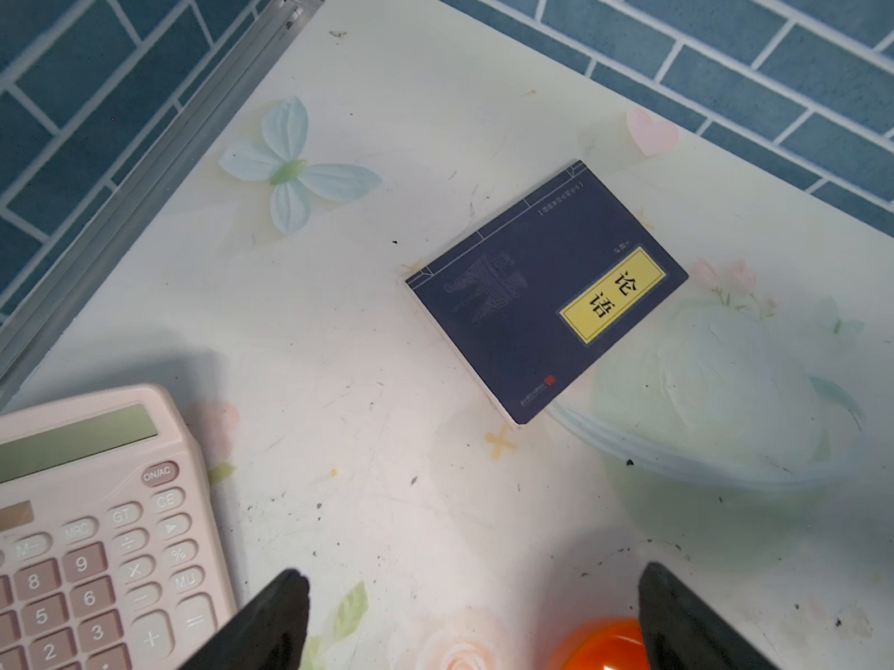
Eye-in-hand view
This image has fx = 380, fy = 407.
the dark blue book distance from fingertips: 217 mm
